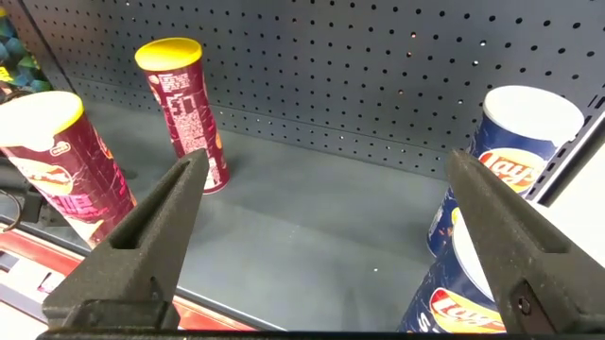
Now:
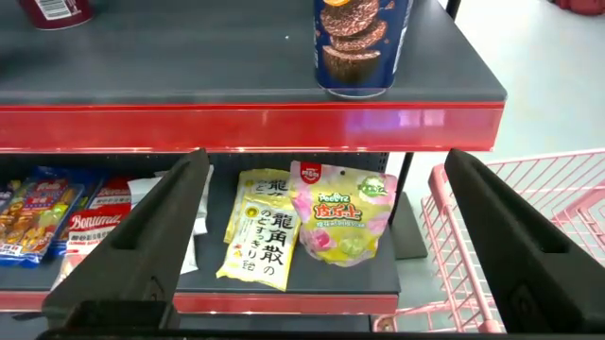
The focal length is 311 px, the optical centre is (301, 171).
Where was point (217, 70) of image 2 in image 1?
[310, 305]
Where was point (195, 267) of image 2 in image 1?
out of view
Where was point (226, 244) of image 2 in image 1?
out of view
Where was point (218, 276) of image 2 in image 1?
out of view
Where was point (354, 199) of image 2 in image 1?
out of view
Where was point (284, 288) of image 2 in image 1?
out of view
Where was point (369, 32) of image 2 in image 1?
out of view
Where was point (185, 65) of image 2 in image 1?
[286, 286]
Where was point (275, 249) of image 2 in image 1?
out of view
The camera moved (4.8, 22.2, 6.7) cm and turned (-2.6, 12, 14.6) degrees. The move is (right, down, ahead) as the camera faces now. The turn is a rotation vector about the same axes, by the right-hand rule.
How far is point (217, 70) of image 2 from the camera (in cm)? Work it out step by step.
In image 1: (310, 305)
Lens distortion: small
Corrected for the turn = (310, 305) rotated by (2.6, -12, -14.6) degrees = (277, 291)
Parallax in y = 291 - 70 = 221 px
Pixels from centre = 291 - 171 = 120 px
Depth = (focal length * move down - pixels from centre * move ahead) / parallax = (311 * 22.2 - 120 * 6.7) / 221 = (6904.2 - 804) / 221 = 6100.2 / 221 = 27.6 cm
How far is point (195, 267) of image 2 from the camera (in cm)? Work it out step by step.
In image 1: out of view, so can't triangulate
Estimated depth ≈ 58.5 cm
